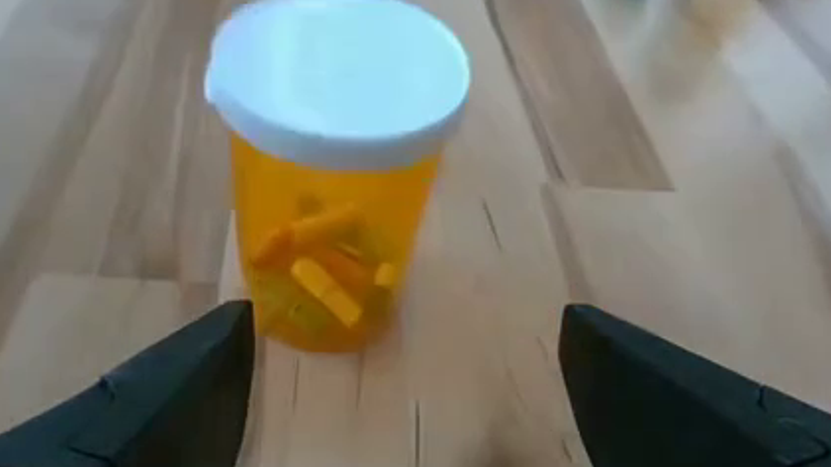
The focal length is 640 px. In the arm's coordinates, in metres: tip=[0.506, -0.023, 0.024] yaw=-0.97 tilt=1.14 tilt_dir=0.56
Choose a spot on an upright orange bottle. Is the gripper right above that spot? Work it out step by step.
Upright orange bottle: pixel (329, 159)
Spot straight below the gripper: (396, 435)
Offset right in the picture: about -0.018 m
Offset up in the picture: about 0.013 m
Picture right, in the arm's axes = (cos(yaw), sin(yaw)) = (cos(-0.97), sin(-0.97)) = (0.565, -0.825)
Picture up, in the arm's axes = (-sin(yaw), cos(yaw)) = (0.825, 0.565)
Move = offset right * picture right + offset up * picture up = -0.018 * (0.565, -0.825) + 0.013 * (0.825, 0.565) = (0.001, 0.022) m
Target = tip + move = (0.506, -0.023) + (0.001, 0.022) = (0.507, -0.001) m
Distance to move = sqrt(0.001^2 + 0.022^2) = 0.022 m
Lined up (within 0.02 m)? 0.022 >= 0.02, so no
